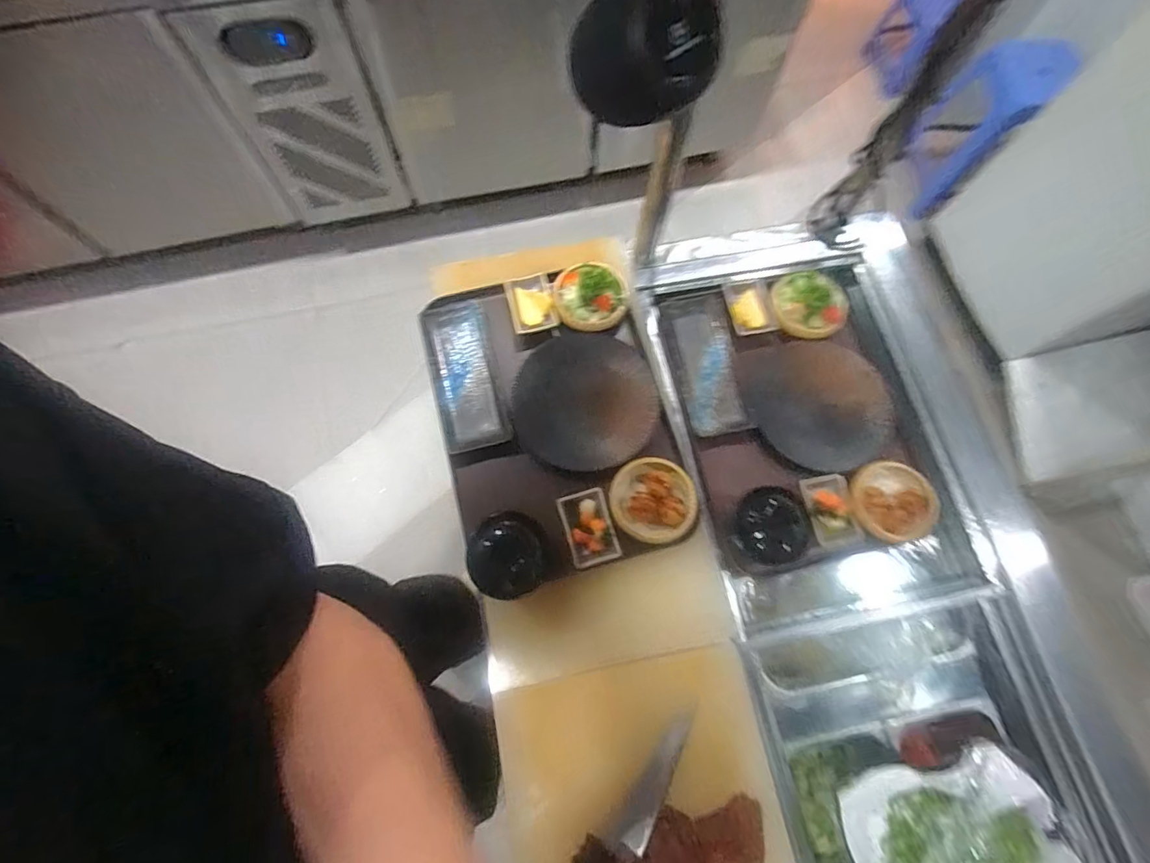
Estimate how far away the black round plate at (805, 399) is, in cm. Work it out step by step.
Edges: (742, 404), (893, 404)
True span ≈ 21.6 cm
Span in pixels = 893 - 742 = 151 px
Focal length ≈ 510 px
Depth = focal length · true span / span in pixels = 510 · 21.6 / 151 = 73.0 cm
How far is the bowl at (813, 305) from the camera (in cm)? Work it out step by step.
Edges: (771, 305), (848, 305)
True span ≈ 11.5 cm
Span in pixels = 848 - 771 = 77 px
Depth = focal length · true span / span in pixels = 510 · 11.5 / 77 = 76.2 cm
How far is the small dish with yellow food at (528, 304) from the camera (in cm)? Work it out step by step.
Edges: (525, 277), (538, 333)
True span ≈ 8.2 cm
Span in pixels = √((538 - 525)² + (333 - 277)²) = 57 px
Depth = focal length · true span / span in pixels = 510 · 8.2 / 57 = 73.4 cm
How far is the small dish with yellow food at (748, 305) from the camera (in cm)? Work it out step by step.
Edges: (743, 282), (758, 334)
True span ≈ 8.2 cm
Span in pixels = √((758 - 743)² + (334 - 282)²) = 54 px
Depth = focal length · true span / span in pixels = 510 · 8.2 / 54 = 77.4 cm
